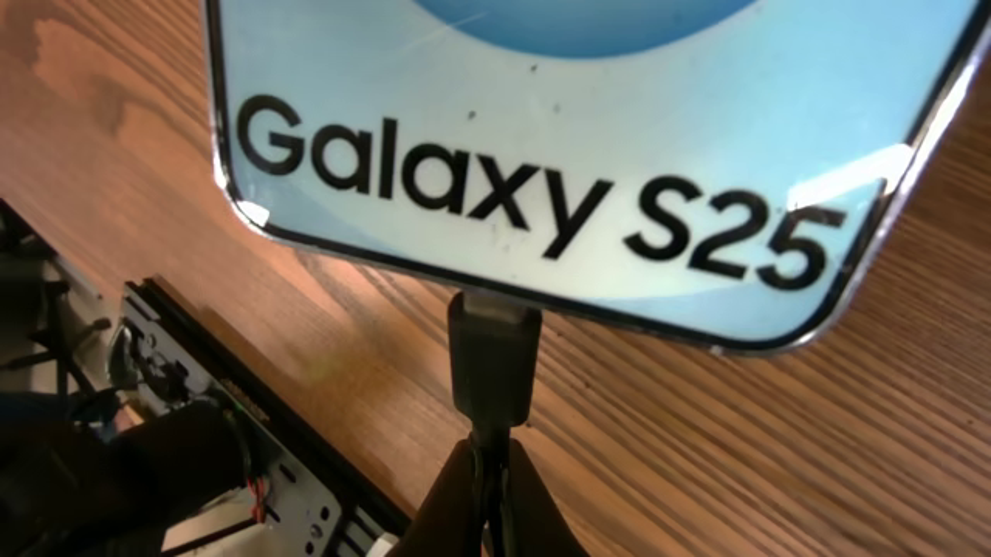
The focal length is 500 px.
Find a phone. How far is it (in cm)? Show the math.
Pixel: (635, 163)
Edges: (216, 176), (917, 176)
Apparent size = 917 - 216 = 701 px
Physical size ≈ 7.2 cm
Depth = focal length · physical size / apparent size = 500 · 7.2 / 701 = 5.1 cm
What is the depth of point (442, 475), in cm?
7.5
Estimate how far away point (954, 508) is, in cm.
17.9
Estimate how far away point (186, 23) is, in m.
0.317
